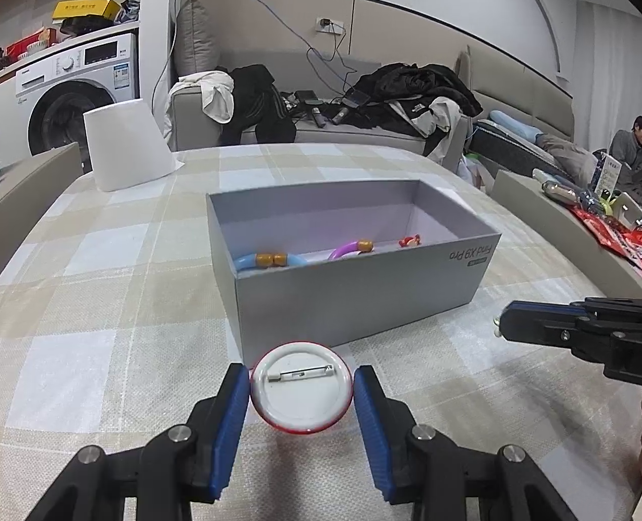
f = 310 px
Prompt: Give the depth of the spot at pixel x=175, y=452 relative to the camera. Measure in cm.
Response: roughly 6.1 cm

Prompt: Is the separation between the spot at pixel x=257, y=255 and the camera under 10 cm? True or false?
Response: false

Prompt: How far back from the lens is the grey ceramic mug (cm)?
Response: I can't spot any grey ceramic mug.

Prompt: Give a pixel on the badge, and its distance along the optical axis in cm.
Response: x=301, y=393, 11.6 cm

